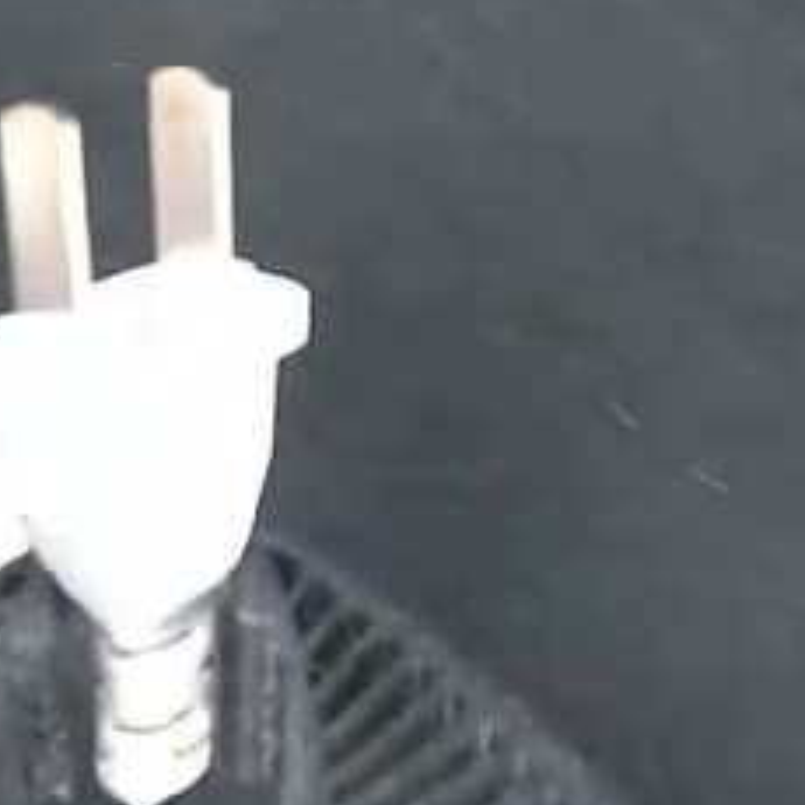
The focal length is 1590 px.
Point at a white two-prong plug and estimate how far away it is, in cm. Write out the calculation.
Location: (127, 383)
Edges: (10, 476), (273, 406)
Apparent span = √((273 − 10)² + (476 − 406)²) = 272 px
Physical span ≈ 2.0 cm
Depth = focal length × physical span / apparent span = 1590 × 2.0 / 272 = 11.7 cm
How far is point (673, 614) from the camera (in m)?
0.177
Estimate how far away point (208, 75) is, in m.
0.180
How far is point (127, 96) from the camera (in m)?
0.179
